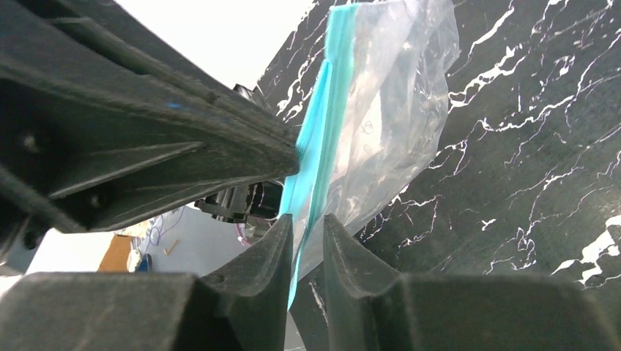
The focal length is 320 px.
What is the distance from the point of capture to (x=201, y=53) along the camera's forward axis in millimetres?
620

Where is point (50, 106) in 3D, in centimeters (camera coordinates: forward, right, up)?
(8.5, -7.1, 2.0)

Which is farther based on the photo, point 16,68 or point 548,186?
point 548,186

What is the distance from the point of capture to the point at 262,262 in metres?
0.09

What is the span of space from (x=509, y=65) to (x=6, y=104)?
0.40m

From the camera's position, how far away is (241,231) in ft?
1.91

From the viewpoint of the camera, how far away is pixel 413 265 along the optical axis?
357 millimetres

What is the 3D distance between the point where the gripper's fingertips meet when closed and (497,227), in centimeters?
24.6

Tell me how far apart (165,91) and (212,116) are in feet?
0.05

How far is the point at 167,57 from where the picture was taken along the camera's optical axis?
98 mm

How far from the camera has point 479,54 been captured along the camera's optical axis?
0.36 meters

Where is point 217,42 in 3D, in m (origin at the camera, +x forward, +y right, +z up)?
(0.613, -0.182, 0.266)

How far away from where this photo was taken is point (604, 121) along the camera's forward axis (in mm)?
273

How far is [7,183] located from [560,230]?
1.181 ft

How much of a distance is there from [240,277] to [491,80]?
369mm

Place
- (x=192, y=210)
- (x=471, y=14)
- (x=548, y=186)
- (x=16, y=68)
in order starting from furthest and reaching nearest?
(x=192, y=210) > (x=471, y=14) > (x=548, y=186) > (x=16, y=68)

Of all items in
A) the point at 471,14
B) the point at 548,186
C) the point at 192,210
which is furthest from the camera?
the point at 192,210

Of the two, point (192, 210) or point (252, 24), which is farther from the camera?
point (192, 210)

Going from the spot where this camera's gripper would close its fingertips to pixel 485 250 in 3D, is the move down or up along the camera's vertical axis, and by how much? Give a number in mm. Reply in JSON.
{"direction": "down", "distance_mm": 52}

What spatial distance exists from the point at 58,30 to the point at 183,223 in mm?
719

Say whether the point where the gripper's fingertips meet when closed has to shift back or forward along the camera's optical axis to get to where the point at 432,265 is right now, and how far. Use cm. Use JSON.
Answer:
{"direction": "forward", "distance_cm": 19.3}

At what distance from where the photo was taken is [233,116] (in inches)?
4.14

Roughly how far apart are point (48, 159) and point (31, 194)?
0.01 m

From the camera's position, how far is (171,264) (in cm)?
73.6

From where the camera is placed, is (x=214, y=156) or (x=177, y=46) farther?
(x=177, y=46)

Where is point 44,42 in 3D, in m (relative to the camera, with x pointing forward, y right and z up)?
(0.073, -0.062, 0.032)

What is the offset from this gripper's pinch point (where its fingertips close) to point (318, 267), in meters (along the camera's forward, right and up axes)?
(0.295, 0.013, -0.105)
